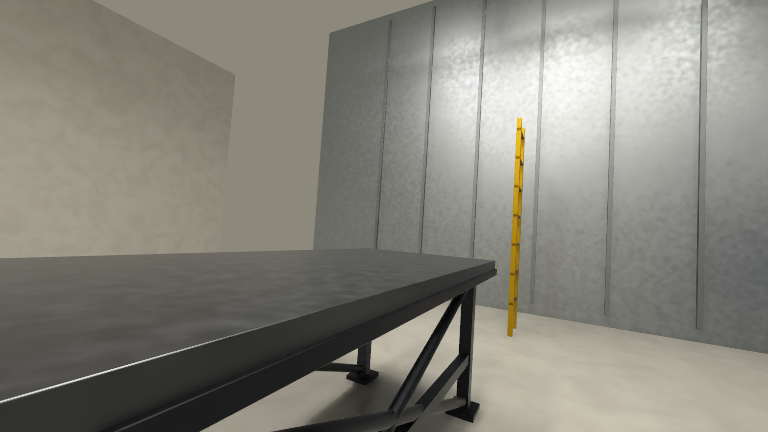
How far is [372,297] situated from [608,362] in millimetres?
3173

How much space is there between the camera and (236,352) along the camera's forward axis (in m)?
0.39

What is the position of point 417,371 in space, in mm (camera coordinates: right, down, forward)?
(127, 591, 1196)

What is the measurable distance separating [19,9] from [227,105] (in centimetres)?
426.9

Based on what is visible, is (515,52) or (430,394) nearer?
(430,394)

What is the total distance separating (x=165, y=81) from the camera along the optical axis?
8.08 metres

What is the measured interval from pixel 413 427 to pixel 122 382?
1111 mm

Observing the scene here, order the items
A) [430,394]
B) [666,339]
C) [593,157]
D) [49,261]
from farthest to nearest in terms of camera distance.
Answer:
[593,157]
[666,339]
[430,394]
[49,261]

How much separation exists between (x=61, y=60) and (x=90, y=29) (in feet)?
3.15

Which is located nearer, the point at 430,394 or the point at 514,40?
the point at 430,394

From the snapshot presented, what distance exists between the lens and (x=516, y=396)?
209.5 centimetres

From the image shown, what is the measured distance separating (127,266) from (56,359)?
0.66 metres

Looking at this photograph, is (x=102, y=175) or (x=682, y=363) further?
(x=102, y=175)

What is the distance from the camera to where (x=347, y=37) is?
255.36 inches

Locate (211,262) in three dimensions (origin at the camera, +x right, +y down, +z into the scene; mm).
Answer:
(-561, 151, 1023)

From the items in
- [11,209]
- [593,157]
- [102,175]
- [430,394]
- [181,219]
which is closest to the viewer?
[430,394]

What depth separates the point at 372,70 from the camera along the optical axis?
6.12 meters

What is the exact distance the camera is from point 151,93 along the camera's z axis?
7816 millimetres

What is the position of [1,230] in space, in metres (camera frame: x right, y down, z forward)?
(-7.031, 0.267, 5.782)

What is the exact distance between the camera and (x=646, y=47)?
4071 mm

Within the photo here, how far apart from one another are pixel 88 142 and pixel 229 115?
11.898ft

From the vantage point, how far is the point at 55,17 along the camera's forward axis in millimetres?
6301

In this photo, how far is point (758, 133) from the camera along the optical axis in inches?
138.74
